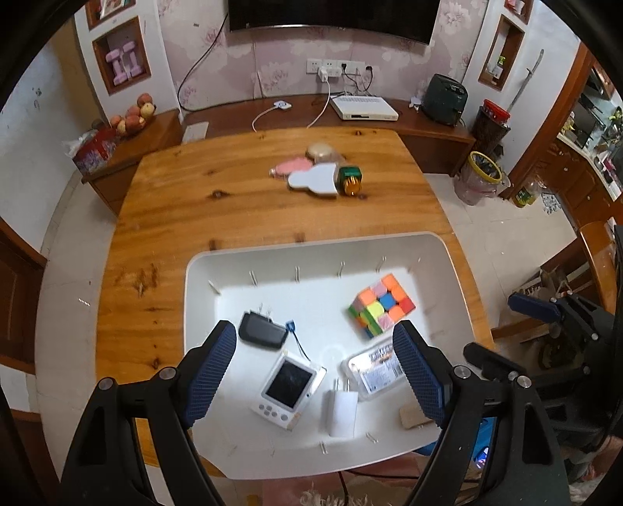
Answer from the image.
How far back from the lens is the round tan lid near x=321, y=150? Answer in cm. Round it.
43
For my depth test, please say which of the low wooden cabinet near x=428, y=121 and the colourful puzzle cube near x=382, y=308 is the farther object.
low wooden cabinet
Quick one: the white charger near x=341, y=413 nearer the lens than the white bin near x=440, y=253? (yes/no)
yes
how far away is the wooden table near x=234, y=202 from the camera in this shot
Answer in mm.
379
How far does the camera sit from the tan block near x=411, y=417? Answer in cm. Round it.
22
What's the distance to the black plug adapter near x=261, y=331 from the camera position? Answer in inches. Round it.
10
